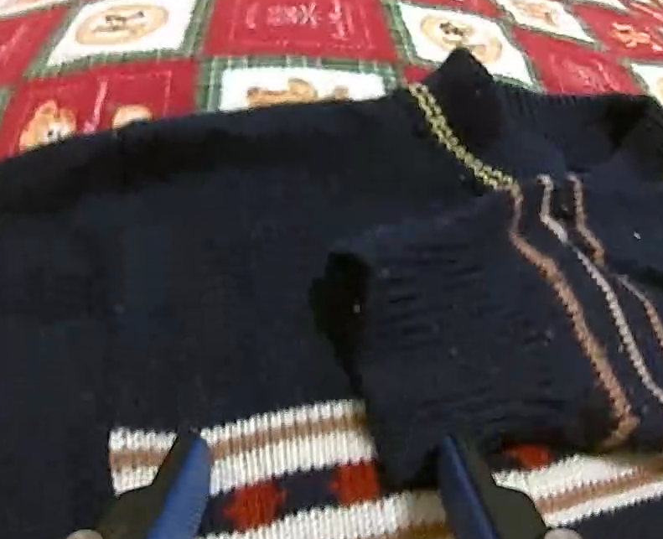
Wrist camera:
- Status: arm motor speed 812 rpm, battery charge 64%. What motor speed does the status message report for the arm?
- The reported arm motor speed is 812 rpm.
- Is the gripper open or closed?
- The gripper is open, with a wide gap between its two fingers.
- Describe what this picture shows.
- A dark navy sweater with white, tan and red patterned bands lies with a sleeve folded across it on a red, white and green patterned fabric, with two gripper fingers at the bottom edge.
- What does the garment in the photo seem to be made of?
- It seems to be made of knitted yarn, such as wool or a similar fibre.
- Give an estimate of the distance between the dark navy knitted sweater @ x=132, y=280 and the spot @ x=303, y=19. [inches]
- Going straight from the dark navy knitted sweater @ x=132, y=280 to the spot @ x=303, y=19 covers 7.8 inches.
- Which is more close to camera, the spot @ x=303, y=19 or the dark navy knitted sweater @ x=132, y=280?
- Of the spot @ x=303, y=19 and the dark navy knitted sweater @ x=132, y=280, the camera is closer to the dark navy knitted sweater.
